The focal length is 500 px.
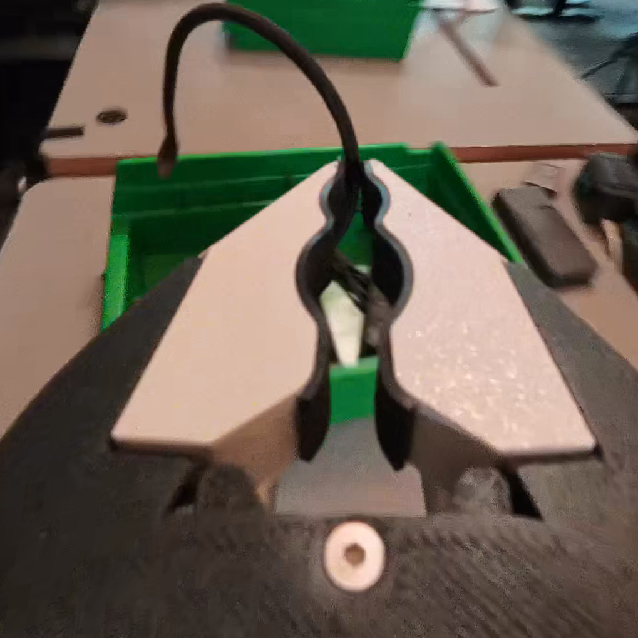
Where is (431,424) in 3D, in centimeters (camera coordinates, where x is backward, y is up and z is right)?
(-7.2, -1.3, 1.6)

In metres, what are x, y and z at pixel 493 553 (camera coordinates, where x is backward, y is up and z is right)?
(-0.055, -0.022, 0.018)

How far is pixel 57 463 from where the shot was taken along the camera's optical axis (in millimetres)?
70

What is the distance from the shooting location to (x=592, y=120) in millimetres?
653

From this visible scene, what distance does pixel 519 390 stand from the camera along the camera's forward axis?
0.07 m

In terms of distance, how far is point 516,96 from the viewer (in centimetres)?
68.0

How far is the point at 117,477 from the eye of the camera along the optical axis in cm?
6.8

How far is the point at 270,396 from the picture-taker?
7.4cm

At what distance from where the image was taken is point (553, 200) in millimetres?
553

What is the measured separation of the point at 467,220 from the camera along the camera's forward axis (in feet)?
1.35

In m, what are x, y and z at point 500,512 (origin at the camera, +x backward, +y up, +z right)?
(-0.062, -0.021, 0.021)

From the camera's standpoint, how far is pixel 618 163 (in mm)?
513
